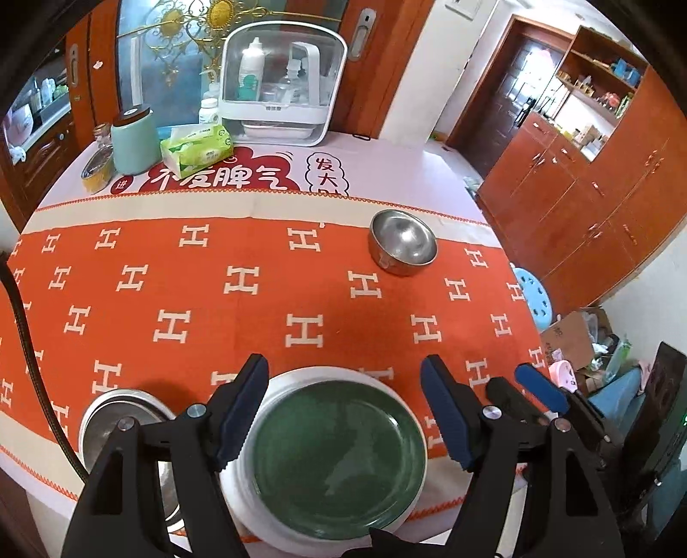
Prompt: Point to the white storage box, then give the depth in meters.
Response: (281, 82), 0.42 metres

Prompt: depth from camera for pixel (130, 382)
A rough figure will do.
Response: approx. 0.23 metres

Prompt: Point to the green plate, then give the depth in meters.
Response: (339, 464), 0.23 metres

